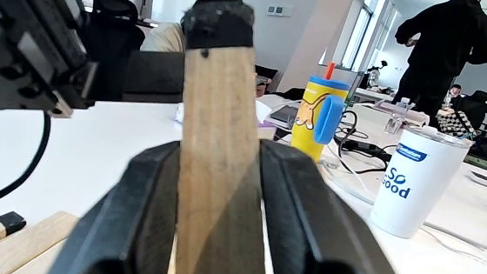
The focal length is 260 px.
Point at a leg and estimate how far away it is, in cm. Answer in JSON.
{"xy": [216, 180], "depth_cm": 9.2}
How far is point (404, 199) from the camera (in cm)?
40.7
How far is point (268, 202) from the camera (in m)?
0.085
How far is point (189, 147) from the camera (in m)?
0.096
